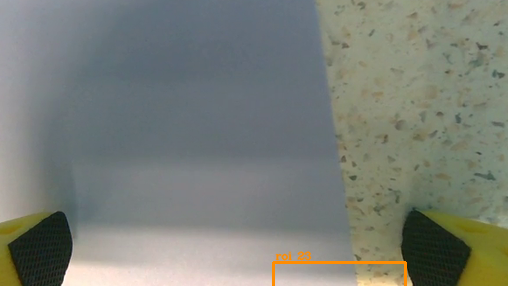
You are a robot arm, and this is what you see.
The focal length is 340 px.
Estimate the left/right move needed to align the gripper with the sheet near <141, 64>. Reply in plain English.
Taken left-right from the claw, the sheet near <141, 64> is located 2.5 centimetres left.

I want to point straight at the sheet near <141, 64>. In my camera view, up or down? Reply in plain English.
In the gripper's camera frame, the direction toward the sheet near <141, 64> is up.

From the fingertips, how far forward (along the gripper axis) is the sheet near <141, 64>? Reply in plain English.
Moving straight along its axis, the tool tip reaches the level of the sheet near <141, 64> after 1.6 centimetres.

